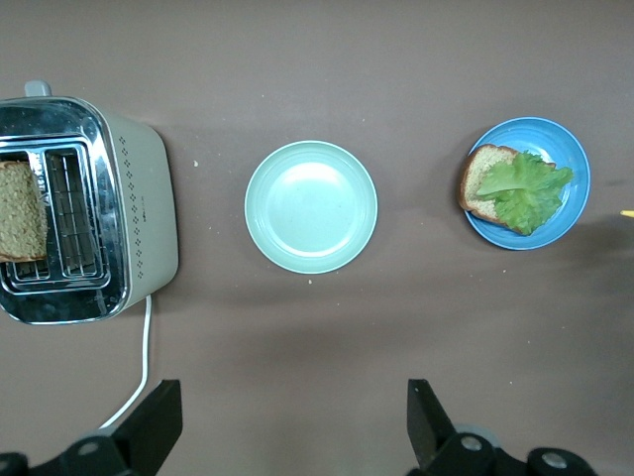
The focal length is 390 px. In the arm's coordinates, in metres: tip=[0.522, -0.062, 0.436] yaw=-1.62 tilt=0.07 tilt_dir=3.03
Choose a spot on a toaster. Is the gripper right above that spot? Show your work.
Toaster: pixel (97, 163)
Where the gripper would land: (314, 239)
Gap right in the image ≈ -0.226 m
Gap up in the image ≈ 0.111 m
Image right, in the arm's axes = (cos(yaw), sin(yaw)) = (cos(-1.62), sin(-1.62)) = (-0.049, -0.999)
Image up, in the arm's axes = (-sin(yaw), cos(yaw)) = (0.999, -0.049)
Move = gap right · image right + gap up · image up = -0.226 · (-0.049, -0.999) + 0.111 · (0.999, -0.049) = (0.122, 0.220) m
Target = tip + move = (0.522, -0.062) + (0.122, 0.220) = (0.644, 0.158) m
Distance to move = √(0.122² + 0.220²) = 0.252 m
Lined up (within 0.02 m)? 0.252 ≥ 0.02, so no
